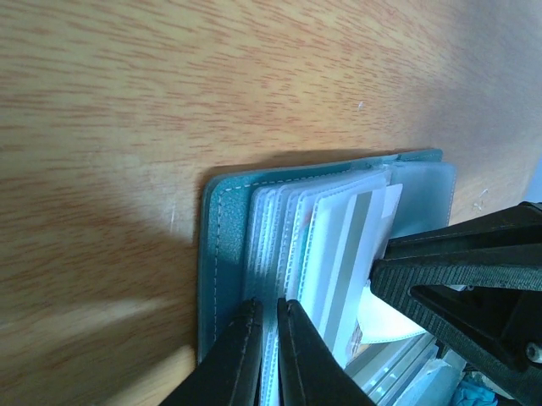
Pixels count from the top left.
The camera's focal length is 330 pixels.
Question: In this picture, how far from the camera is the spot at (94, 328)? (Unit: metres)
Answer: 0.070 metres

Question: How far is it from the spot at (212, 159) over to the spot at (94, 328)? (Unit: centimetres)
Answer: 4.5 centimetres

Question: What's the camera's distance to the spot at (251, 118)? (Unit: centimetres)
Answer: 8.3 centimetres

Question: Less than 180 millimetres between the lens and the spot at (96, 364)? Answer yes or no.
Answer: yes

